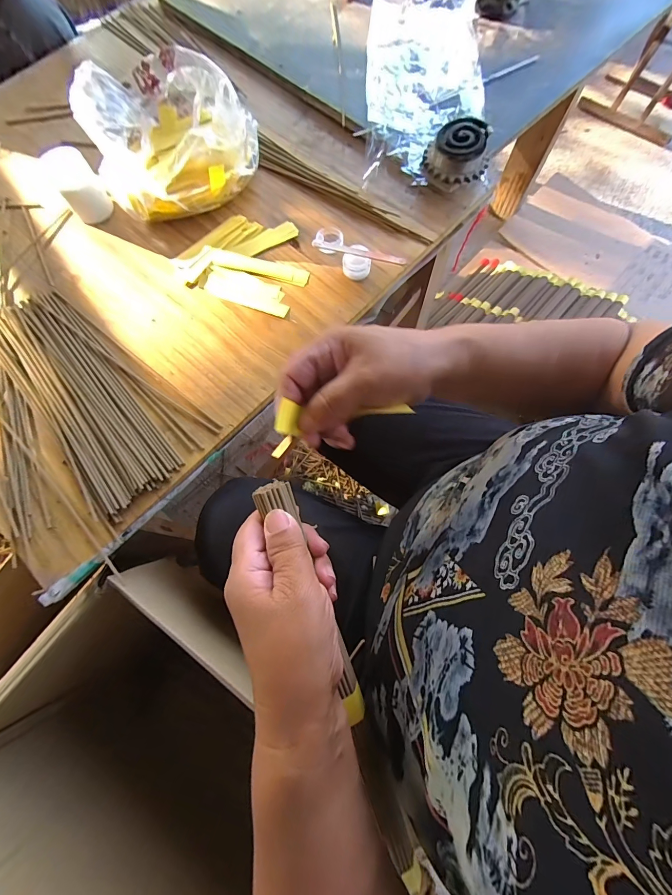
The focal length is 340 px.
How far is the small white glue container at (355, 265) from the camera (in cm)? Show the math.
Edges: (356, 244), (356, 281)
Real span ≈ 4.9 cm
Apparent span = 281 − 244 = 37 px
Depth = focal length × real span ÷ apparent span = 340 × 4.9 ÷ 37 = 45.0 cm
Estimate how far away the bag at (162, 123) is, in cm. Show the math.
Edges: (77, 124), (257, 124)
Real span ≈ 25.2 cm
Apparent span = 257 − 77 = 180 px
Depth = focal length × real span ÷ apparent span = 340 × 25.2 ÷ 180 = 47.6 cm
